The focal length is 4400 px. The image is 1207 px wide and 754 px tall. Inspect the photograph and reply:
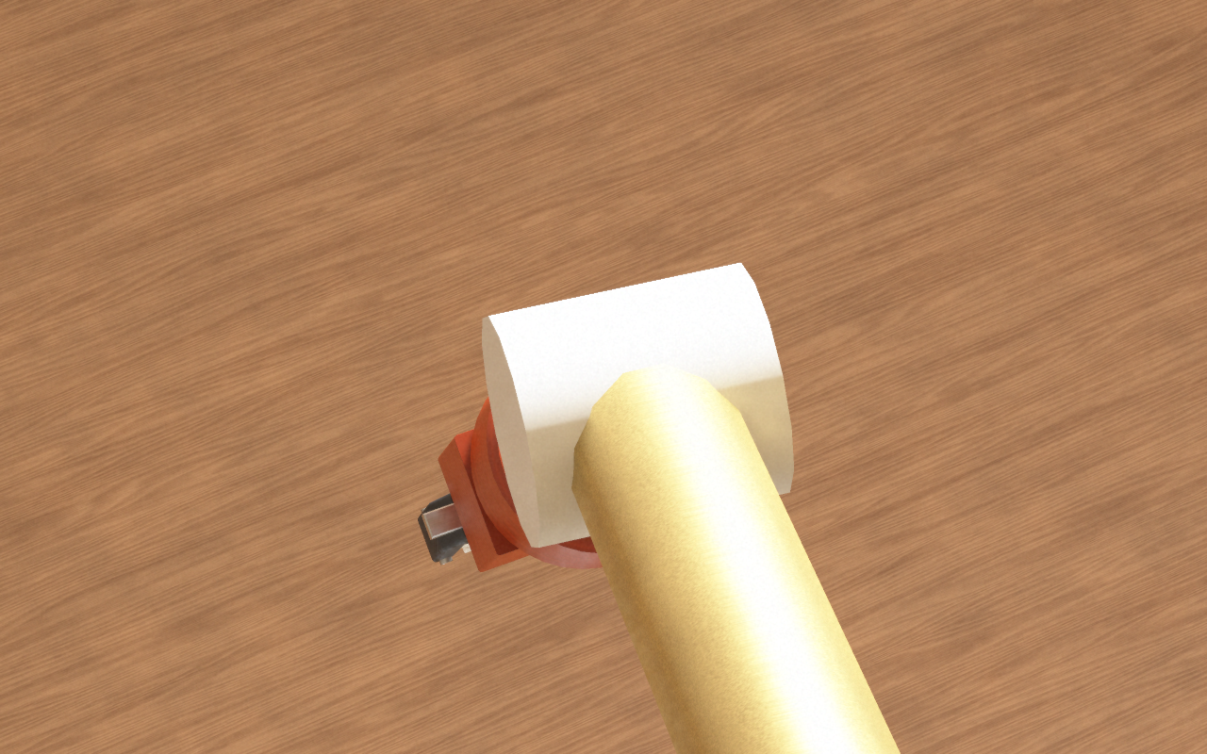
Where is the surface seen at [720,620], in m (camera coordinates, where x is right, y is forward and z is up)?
(0.031, 1.144, -0.063)

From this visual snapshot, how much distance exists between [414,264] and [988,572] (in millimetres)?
476

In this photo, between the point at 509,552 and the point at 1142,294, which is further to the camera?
the point at 1142,294

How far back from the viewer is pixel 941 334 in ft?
9.98

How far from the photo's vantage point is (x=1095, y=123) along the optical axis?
3165 mm

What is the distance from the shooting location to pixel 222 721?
2844 mm

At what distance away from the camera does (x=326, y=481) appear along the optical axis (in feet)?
9.74

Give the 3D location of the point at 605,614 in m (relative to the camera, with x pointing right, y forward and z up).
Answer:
(0.002, 2.894, -0.156)

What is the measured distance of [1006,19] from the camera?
10.607ft

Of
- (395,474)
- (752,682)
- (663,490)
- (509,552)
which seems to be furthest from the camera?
(395,474)

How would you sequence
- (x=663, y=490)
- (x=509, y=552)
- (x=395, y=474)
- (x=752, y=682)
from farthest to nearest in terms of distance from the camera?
(x=395, y=474) > (x=509, y=552) > (x=663, y=490) > (x=752, y=682)

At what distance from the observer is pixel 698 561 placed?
3.827 ft

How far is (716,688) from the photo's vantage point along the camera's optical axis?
3.692 feet

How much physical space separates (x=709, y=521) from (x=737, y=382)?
0.259 feet

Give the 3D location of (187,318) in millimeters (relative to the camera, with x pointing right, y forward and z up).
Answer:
(-290, 3064, 41)

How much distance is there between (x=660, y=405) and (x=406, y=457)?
5.767 feet

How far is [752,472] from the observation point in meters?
1.21

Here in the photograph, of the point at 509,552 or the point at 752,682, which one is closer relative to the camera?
the point at 752,682

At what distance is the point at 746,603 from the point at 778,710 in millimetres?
47

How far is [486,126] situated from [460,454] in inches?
70.60

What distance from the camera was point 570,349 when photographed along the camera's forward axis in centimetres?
124.9

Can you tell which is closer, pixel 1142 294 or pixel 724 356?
pixel 724 356
